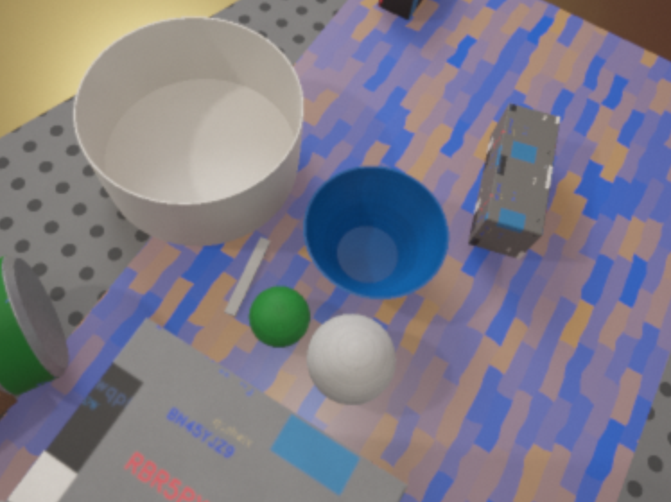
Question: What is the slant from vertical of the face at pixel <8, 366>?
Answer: Around 36 degrees.

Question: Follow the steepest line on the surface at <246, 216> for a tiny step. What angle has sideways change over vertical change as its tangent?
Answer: Around 1 degree.

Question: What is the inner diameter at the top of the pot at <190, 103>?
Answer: Around 15.6 centimeters.

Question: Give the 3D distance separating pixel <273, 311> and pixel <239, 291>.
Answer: Around 5.3 centimeters.

